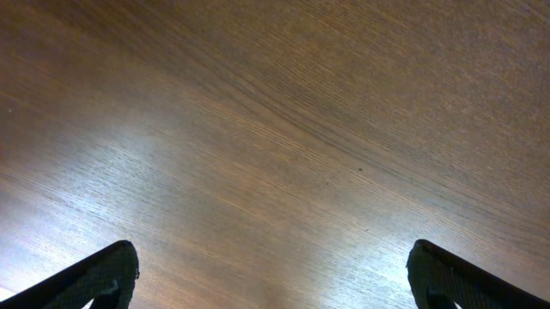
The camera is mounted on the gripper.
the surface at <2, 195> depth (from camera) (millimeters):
330
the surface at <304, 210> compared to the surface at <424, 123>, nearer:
surface at <424, 123>
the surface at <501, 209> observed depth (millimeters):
276
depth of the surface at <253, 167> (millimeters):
286
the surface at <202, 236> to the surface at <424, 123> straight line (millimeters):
262
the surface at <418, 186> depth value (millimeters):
276
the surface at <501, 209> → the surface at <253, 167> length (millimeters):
251
